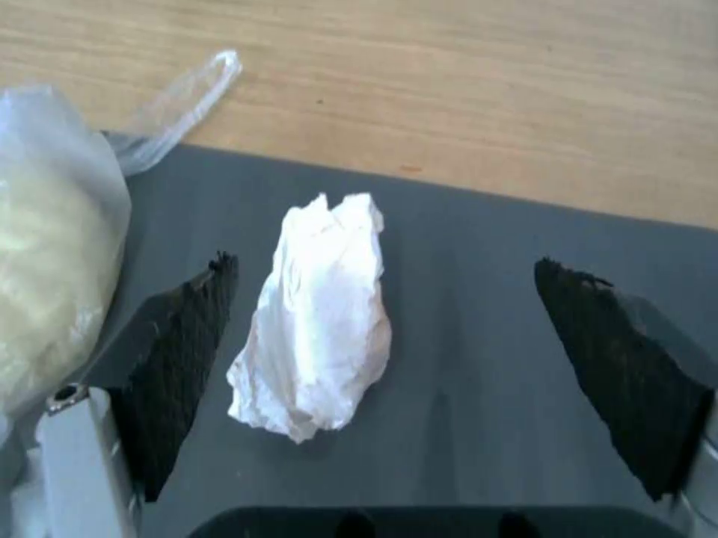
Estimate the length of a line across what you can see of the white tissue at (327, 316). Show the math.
Actual span ≈ 5.2 cm
Endpoints: (261, 292), (390, 339)
Apparent span = √((390 - 261)² + (339 - 292)²) = 137 px
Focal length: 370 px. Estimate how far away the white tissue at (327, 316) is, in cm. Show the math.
Depth = focal length × actual span / apparent span = 370 × 5.2 / 137 = 14.0 cm
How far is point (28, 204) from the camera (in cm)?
11.8
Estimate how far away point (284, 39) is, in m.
0.258
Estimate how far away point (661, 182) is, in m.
0.247
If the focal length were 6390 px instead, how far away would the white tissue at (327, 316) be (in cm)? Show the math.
Depth = focal length × actual span / apparent span = 6390 × 5.2 / 137 = 242.5 cm
